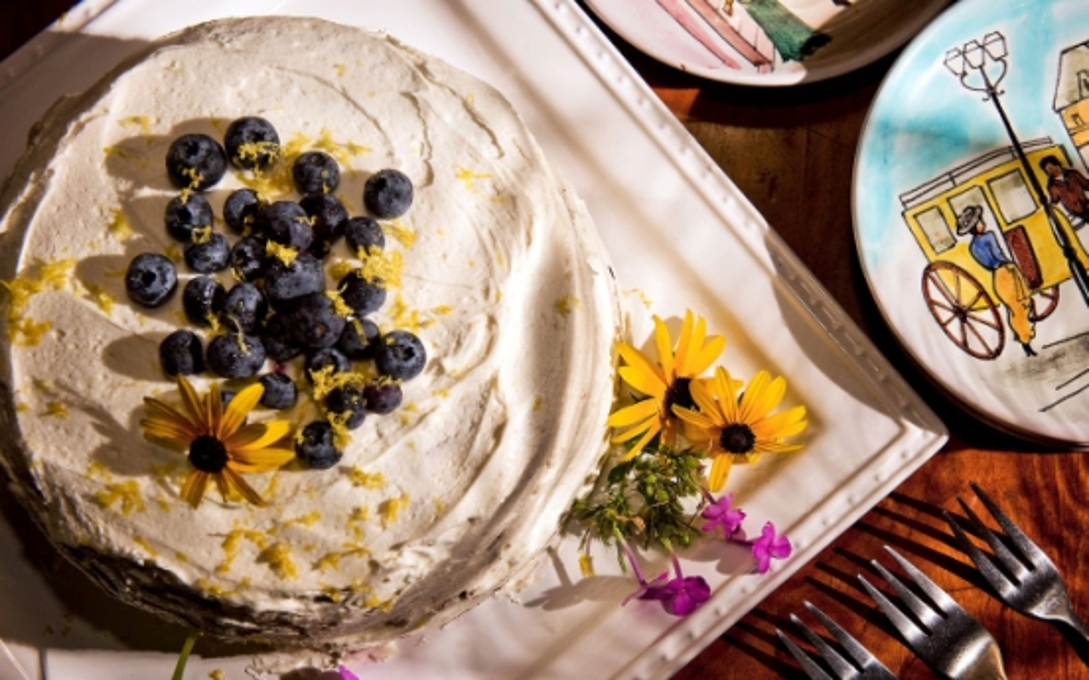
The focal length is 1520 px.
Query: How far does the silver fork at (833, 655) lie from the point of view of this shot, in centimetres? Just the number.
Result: 56.8
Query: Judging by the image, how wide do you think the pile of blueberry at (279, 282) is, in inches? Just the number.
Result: 3.5
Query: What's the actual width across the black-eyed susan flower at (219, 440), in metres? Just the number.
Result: 0.045
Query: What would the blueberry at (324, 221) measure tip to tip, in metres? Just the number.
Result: 0.018
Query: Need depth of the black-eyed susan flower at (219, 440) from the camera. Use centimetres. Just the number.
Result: 45.9
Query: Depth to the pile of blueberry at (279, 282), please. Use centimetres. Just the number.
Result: 46.2
